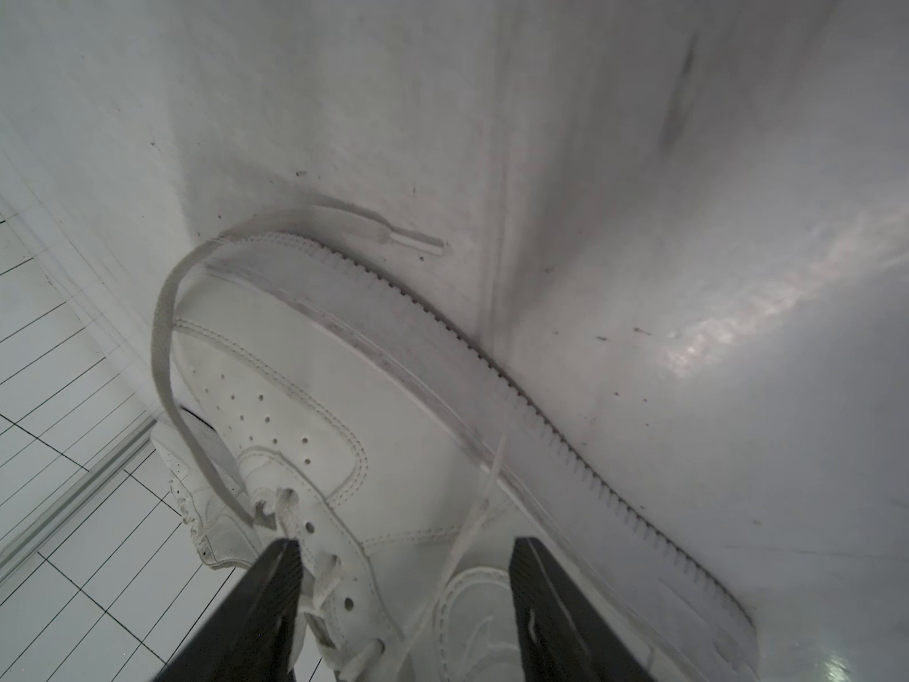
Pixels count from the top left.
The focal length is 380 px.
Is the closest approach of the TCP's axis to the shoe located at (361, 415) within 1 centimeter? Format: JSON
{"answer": false}
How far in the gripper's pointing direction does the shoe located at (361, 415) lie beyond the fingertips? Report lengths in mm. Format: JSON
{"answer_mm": 36}
